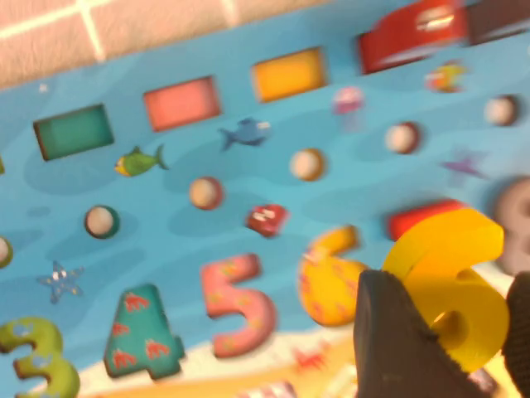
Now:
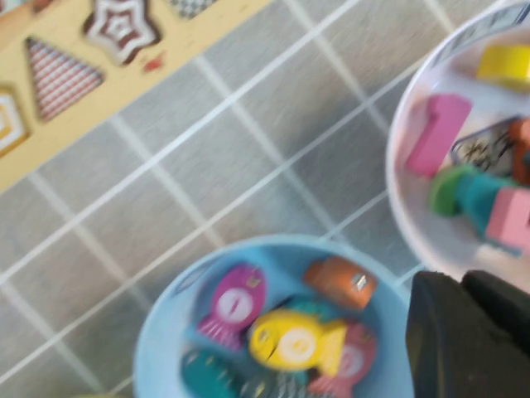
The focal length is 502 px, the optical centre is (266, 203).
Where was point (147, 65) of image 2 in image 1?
out of view
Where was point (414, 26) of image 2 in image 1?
out of view
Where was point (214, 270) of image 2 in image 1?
out of view
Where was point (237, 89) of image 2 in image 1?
out of view
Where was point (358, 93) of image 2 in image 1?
out of view
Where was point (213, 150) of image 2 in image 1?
out of view
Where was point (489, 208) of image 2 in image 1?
out of view
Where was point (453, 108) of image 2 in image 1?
out of view
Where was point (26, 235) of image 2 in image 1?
out of view
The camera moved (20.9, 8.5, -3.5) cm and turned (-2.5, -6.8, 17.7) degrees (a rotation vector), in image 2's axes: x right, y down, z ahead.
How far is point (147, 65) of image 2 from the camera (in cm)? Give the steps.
Match in image 1: out of view, so can't triangulate
Depth by eye ≈ 22.7 cm
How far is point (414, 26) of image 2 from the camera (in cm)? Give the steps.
Match in image 1: out of view, so can't triangulate
Depth by eye ≈ 22.3 cm
